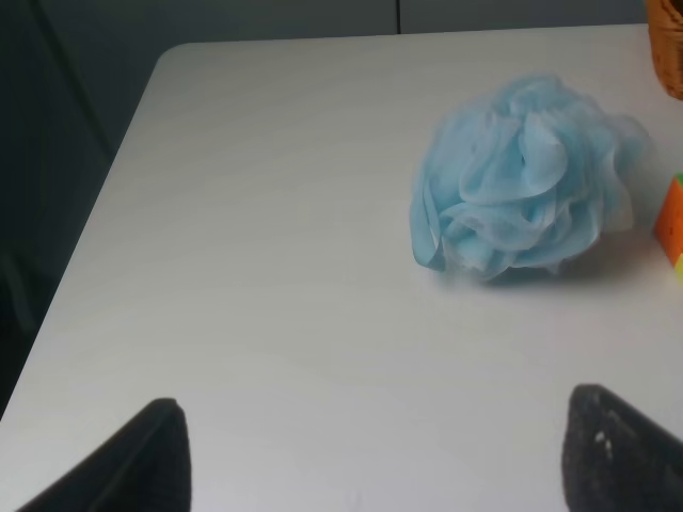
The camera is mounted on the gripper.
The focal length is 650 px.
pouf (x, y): x=527, y=176
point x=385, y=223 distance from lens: 503 mm
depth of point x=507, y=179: 393 mm
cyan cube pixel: cyan cube not found
